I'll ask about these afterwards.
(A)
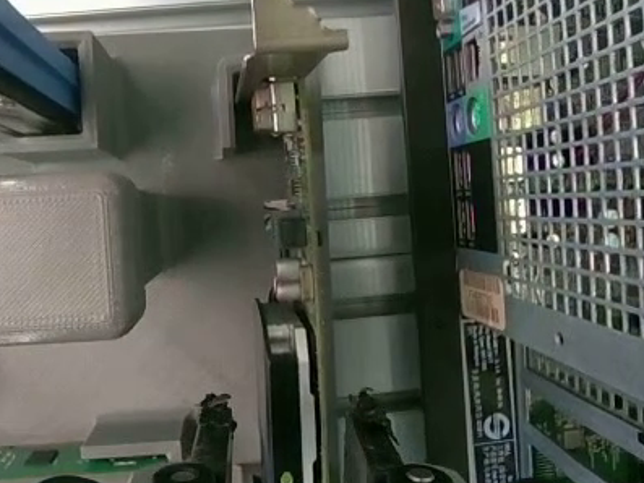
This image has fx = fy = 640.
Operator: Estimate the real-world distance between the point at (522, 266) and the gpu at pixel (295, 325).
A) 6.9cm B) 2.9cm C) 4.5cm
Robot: A) 6.9cm
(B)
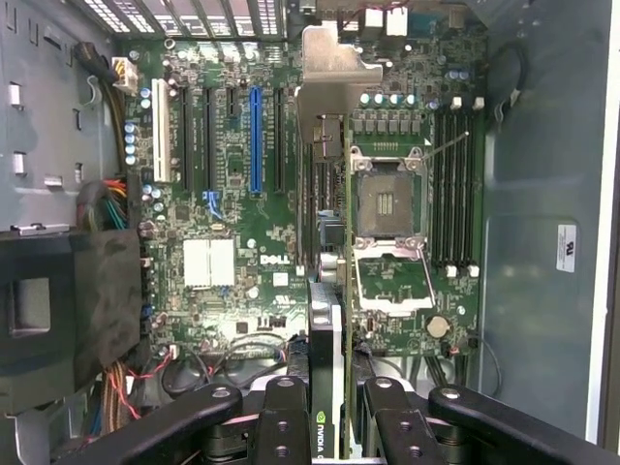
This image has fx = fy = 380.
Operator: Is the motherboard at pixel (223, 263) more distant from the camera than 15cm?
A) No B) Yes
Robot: B) Yes
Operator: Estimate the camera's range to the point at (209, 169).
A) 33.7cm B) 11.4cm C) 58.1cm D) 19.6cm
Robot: A) 33.7cm
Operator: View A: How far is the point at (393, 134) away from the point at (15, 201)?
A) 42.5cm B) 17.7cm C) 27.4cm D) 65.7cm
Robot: B) 17.7cm
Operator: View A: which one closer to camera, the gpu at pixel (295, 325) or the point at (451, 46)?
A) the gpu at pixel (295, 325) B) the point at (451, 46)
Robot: A) the gpu at pixel (295, 325)
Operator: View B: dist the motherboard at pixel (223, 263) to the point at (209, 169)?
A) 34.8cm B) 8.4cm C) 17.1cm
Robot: B) 8.4cm
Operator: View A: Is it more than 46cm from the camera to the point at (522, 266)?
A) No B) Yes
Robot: A) No
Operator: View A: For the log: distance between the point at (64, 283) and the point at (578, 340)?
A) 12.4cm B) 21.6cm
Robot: A) 12.4cm
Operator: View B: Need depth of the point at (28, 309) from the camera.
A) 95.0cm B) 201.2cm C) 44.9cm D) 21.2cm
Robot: D) 21.2cm
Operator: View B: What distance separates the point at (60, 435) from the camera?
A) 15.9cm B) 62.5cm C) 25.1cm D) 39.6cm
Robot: C) 25.1cm
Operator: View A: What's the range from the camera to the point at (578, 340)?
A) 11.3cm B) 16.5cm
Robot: B) 16.5cm
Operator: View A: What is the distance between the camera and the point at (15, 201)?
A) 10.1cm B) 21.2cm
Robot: A) 10.1cm
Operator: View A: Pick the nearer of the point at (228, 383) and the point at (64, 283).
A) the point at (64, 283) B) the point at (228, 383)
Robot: A) the point at (64, 283)
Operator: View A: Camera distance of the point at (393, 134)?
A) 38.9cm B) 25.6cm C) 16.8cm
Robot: B) 25.6cm
